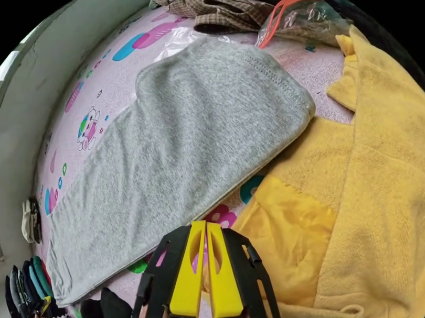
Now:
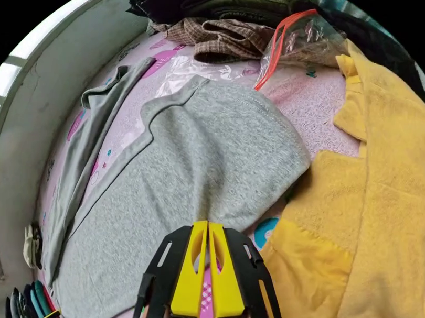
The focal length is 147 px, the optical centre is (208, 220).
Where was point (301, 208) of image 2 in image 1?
[286, 166]
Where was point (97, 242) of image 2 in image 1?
[92, 206]
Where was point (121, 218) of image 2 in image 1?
[115, 180]
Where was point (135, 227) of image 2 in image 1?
[128, 186]
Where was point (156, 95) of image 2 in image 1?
[154, 62]
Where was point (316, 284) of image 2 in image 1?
[297, 236]
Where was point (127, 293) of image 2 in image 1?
[120, 256]
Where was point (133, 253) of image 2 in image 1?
[126, 215]
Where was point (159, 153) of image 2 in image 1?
[153, 115]
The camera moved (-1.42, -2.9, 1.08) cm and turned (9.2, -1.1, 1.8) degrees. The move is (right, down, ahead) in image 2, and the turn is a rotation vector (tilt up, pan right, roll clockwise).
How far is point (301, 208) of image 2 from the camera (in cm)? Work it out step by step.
In image 1: (286, 166)
Lens distortion: too large to triangulate
Estimated depth ≈ 15.4 cm
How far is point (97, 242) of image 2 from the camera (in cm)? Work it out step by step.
In image 1: (92, 206)
Lens distortion: too large to triangulate
Estimated depth ≈ 28.3 cm
